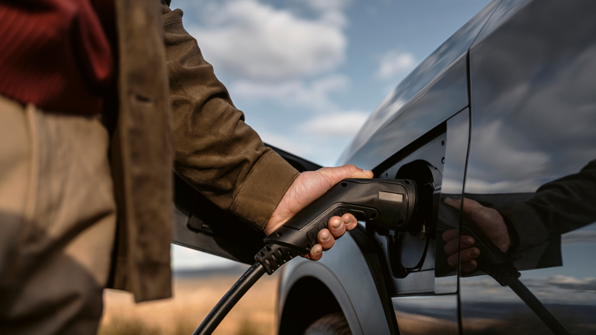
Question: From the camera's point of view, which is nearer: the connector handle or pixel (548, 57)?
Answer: pixel (548, 57)

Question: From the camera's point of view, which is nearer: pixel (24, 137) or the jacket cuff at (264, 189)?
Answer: pixel (24, 137)

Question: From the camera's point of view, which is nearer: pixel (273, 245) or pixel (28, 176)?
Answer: pixel (28, 176)

